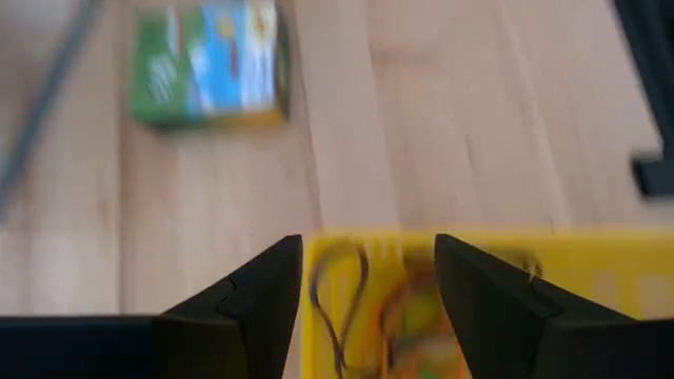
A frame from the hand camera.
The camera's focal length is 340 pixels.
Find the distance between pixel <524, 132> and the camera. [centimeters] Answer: around 20.3 centimeters
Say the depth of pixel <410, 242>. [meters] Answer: around 0.197 meters
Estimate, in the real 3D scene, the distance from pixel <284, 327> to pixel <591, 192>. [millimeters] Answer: around 192 millimeters
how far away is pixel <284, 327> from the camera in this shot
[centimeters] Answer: around 8.5 centimeters
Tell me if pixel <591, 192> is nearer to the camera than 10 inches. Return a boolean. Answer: true
